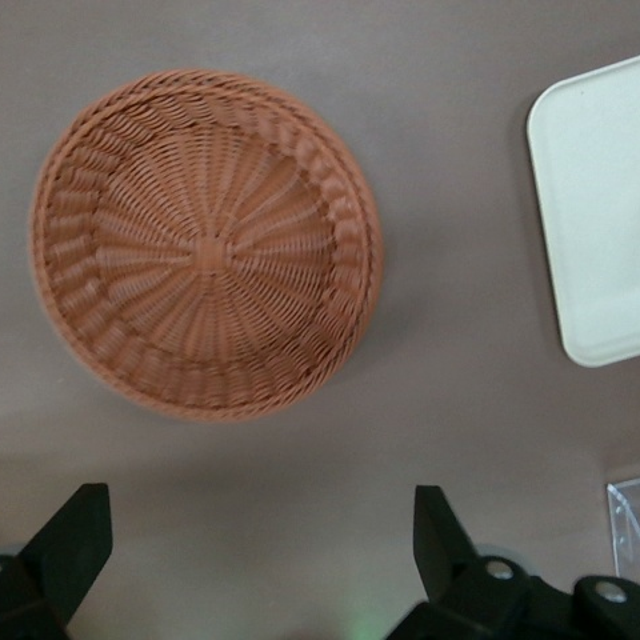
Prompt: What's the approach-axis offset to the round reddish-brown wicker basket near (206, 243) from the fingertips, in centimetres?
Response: 32

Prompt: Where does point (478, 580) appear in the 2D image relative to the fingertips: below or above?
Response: below

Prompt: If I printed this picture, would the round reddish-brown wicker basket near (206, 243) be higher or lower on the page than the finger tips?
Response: higher

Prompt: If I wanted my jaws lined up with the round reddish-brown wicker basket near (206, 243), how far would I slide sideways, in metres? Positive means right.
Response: -0.08

